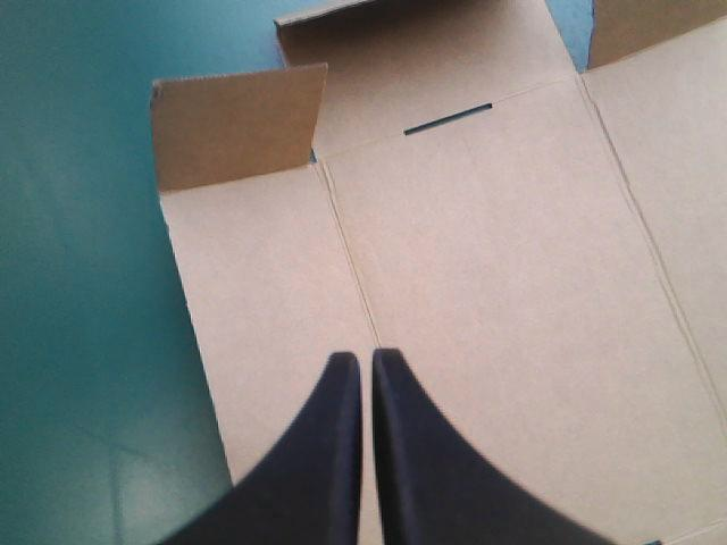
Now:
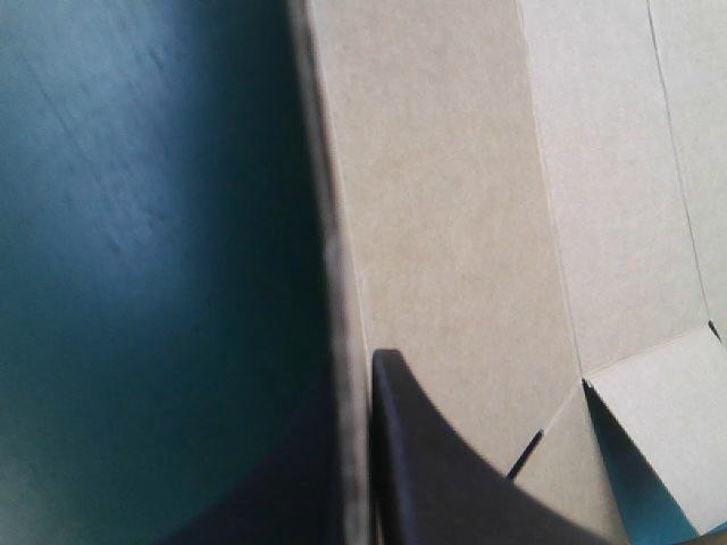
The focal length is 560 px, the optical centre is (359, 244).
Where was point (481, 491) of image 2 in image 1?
on the gripper
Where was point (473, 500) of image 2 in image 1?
on the gripper
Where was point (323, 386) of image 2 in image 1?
on the gripper
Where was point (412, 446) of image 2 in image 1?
on the gripper
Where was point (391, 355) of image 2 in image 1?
on the gripper
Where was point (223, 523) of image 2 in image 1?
on the gripper
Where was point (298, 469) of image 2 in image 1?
on the gripper
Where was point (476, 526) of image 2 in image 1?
on the gripper
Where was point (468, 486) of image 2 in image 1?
on the gripper
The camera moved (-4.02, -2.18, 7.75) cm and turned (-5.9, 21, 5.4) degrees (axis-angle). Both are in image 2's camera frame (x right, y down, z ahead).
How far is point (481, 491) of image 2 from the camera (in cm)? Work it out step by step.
In image 1: it moves with the camera, so can't triangulate
Depth by eye ≈ 6.8 cm
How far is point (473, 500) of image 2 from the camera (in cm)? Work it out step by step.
In image 1: it moves with the camera, so can't triangulate
Depth by eye ≈ 6.6 cm
